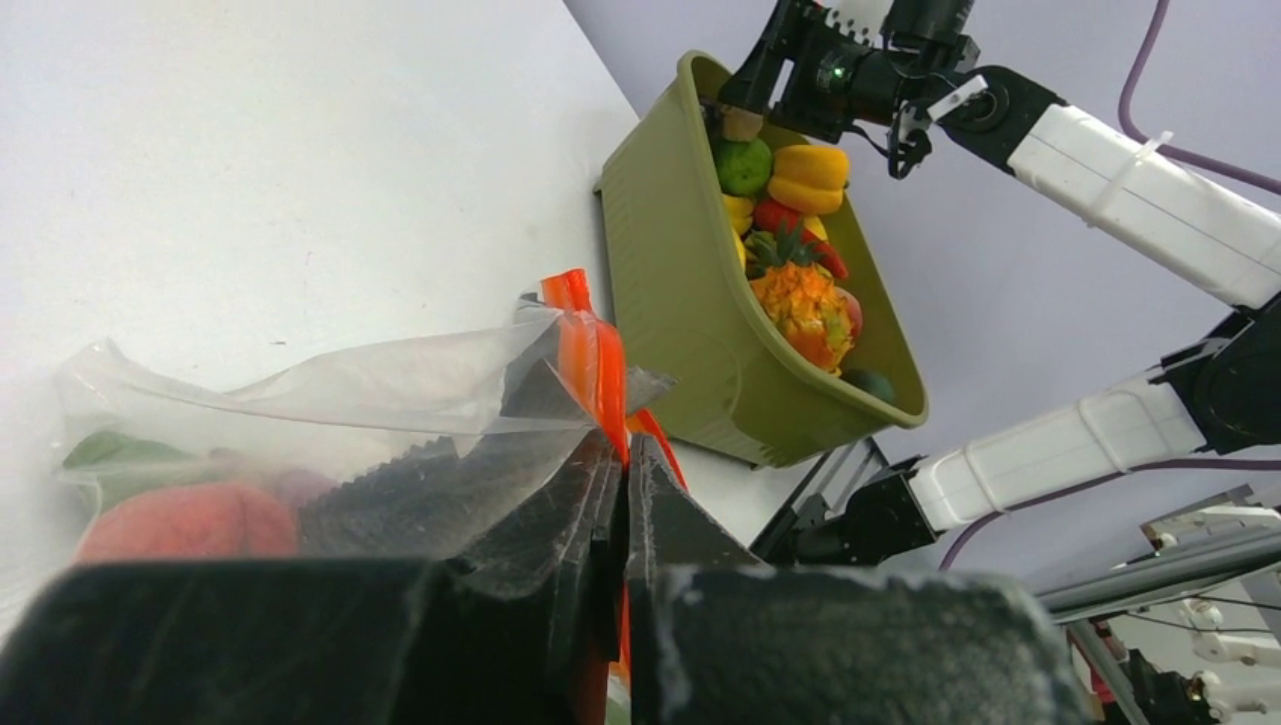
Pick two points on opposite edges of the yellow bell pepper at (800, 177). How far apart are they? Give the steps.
Actual span ~ 7.9 cm
Opposite edges: (773, 171), (845, 187)
Span in the image = sqrt((845 - 773)**2 + (187 - 171)**2) = 74 px
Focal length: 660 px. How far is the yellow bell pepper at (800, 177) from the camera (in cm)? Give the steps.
Distance from the camera = focal length * actual span / span in the image = 660 * 7.9 / 74 = 70.5 cm
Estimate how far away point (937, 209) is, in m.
0.785
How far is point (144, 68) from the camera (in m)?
0.405
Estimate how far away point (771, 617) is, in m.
0.032
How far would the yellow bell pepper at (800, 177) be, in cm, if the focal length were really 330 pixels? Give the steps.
Distance from the camera = focal length * actual span / span in the image = 330 * 7.9 / 74 = 35.2 cm
